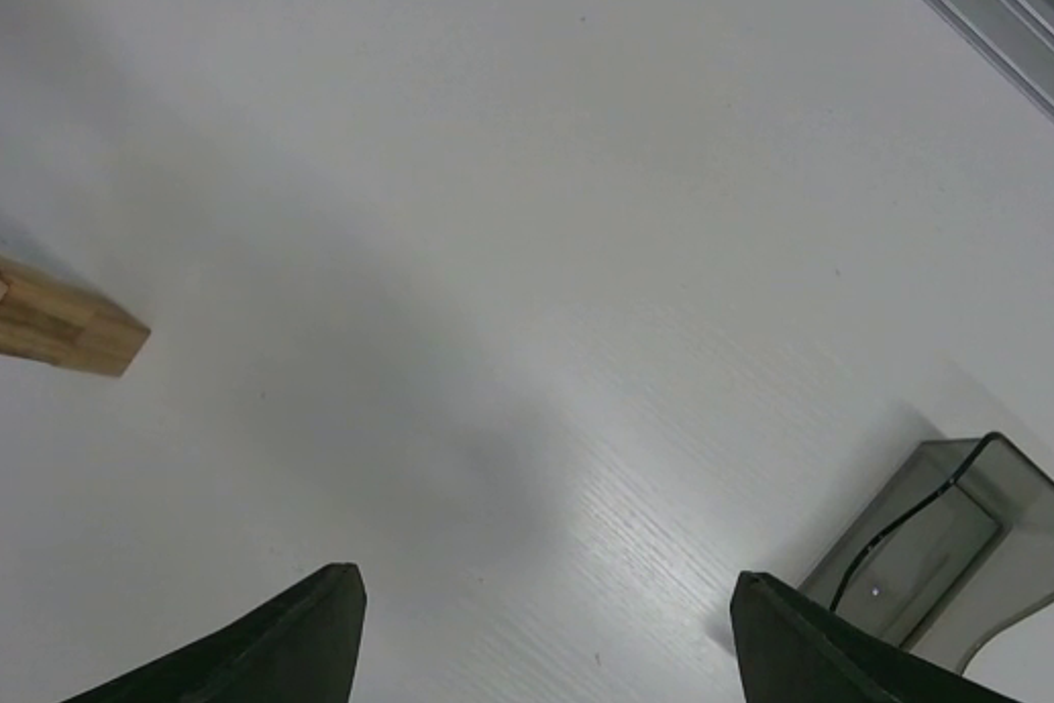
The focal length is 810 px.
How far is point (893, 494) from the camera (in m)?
0.426
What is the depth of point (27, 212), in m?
0.397
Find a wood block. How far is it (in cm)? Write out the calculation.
Pixel: (49, 320)
Endpoints: (23, 358), (52, 279)
Size in pixels = √((52 − 23)² + (358 − 279)²) = 84 px
Physical size ≈ 3.4 cm
Distance = focal length × physical size ÷ size in pixels = 810 × 3.4 ÷ 84 = 32.8 cm
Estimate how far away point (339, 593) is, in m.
0.132
